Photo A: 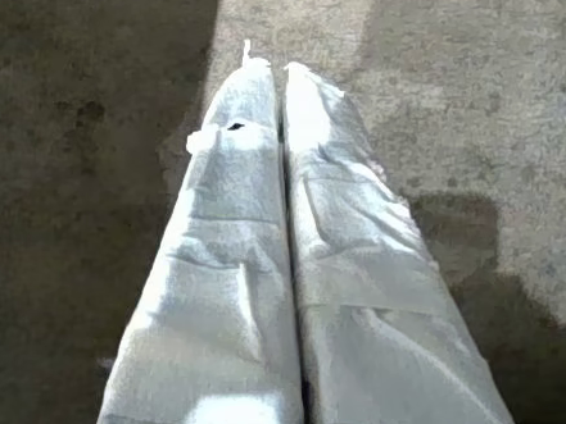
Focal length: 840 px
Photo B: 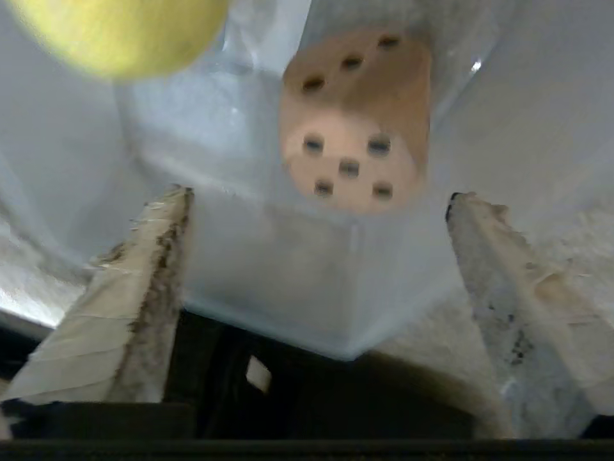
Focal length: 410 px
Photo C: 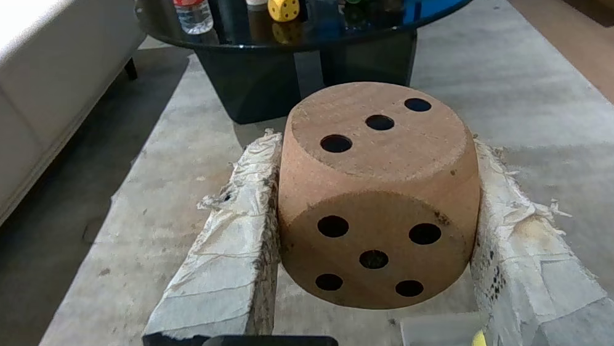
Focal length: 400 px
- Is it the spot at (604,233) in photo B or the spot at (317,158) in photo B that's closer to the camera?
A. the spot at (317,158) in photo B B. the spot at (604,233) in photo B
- A
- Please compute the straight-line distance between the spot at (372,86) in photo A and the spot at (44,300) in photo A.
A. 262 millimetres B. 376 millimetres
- A
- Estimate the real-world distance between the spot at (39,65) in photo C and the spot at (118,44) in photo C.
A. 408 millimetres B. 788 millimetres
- A
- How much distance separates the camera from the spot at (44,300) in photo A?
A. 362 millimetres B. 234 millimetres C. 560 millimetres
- C
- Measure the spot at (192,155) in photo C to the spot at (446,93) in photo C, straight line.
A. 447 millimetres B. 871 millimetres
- B
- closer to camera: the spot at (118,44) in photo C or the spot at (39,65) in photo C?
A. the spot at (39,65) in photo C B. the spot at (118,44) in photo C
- A
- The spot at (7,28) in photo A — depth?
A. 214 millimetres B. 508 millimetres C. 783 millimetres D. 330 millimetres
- B
